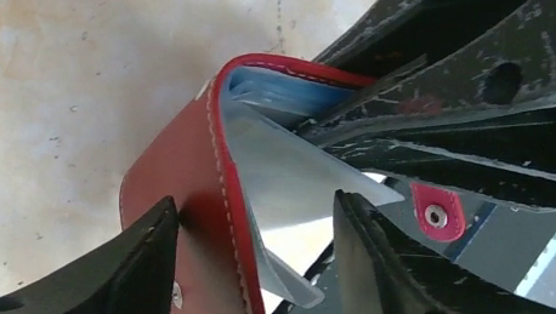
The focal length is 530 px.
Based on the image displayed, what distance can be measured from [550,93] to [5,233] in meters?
0.193

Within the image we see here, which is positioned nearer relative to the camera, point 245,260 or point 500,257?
point 245,260

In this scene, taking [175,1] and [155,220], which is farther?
[175,1]

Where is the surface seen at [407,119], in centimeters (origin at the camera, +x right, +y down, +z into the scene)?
(2.8, -0.8, 11.7)

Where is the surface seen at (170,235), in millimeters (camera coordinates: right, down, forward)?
(-27, 20, 132)

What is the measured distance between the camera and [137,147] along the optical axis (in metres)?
0.217

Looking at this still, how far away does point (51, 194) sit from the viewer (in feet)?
0.675

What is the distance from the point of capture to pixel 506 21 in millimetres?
95

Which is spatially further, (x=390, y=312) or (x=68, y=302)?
(x=390, y=312)

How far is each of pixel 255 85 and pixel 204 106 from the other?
0.049ft

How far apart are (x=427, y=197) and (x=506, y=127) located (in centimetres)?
6.3

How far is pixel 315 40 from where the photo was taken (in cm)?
24.6

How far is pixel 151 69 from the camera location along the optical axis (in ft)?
0.705

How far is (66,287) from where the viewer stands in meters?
0.084

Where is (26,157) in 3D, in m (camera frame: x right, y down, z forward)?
(-0.097, 0.000, 0.199)

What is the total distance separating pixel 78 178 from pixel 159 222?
10.1 cm

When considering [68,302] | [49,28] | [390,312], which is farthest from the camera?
[49,28]

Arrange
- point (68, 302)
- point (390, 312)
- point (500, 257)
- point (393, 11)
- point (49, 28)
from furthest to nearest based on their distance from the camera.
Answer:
point (500, 257) → point (49, 28) → point (393, 11) → point (390, 312) → point (68, 302)

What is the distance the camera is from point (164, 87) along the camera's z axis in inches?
8.60

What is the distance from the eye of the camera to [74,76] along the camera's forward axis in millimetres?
202

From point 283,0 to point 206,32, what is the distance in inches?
1.55

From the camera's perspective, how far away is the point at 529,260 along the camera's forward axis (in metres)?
0.324
